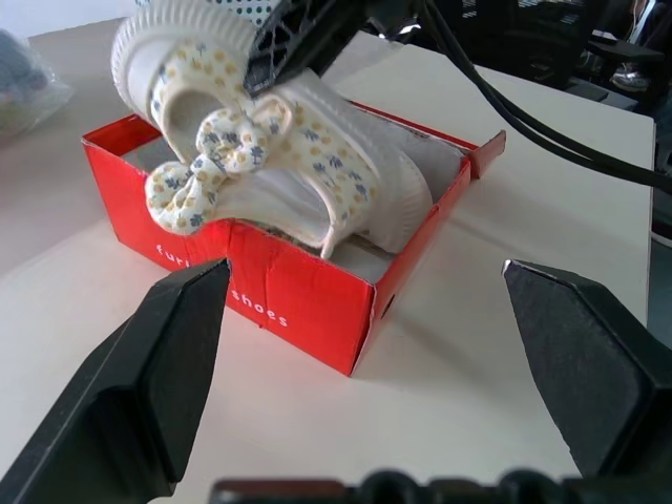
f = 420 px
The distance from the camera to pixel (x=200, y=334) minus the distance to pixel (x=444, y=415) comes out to -13 centimetres.
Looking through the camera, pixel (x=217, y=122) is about 18 centimetres away.
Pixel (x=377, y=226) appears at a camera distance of 24 centimetres.
